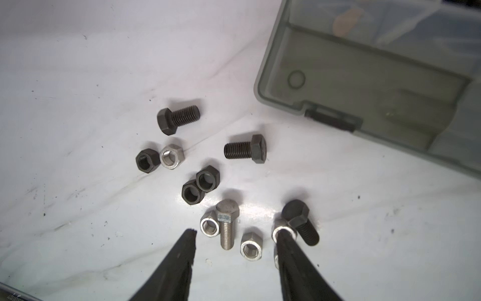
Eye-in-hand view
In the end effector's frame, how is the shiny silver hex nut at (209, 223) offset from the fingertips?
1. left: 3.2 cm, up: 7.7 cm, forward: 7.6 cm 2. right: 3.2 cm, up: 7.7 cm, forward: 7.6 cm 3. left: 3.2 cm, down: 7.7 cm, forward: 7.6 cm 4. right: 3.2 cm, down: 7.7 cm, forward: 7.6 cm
3

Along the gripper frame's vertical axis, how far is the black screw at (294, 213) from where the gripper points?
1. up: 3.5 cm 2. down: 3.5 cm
2

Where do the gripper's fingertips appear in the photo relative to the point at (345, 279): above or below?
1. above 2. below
1

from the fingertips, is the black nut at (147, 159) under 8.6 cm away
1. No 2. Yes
1

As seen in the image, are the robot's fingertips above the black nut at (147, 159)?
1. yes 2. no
2

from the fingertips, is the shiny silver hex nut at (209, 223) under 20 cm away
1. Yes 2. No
1

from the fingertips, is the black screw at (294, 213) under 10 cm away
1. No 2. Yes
2

